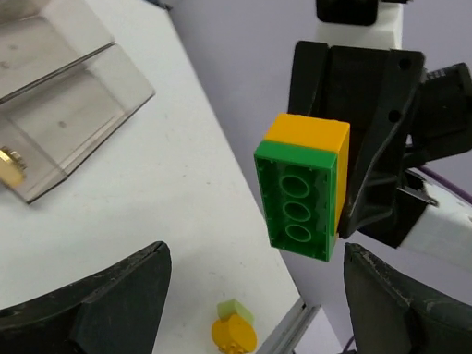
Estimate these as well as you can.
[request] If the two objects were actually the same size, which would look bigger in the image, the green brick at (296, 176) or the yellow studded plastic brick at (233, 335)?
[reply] the green brick
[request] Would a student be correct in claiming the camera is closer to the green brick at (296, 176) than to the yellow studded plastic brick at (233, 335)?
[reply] yes
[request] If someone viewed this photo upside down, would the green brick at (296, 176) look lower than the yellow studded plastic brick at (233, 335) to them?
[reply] yes
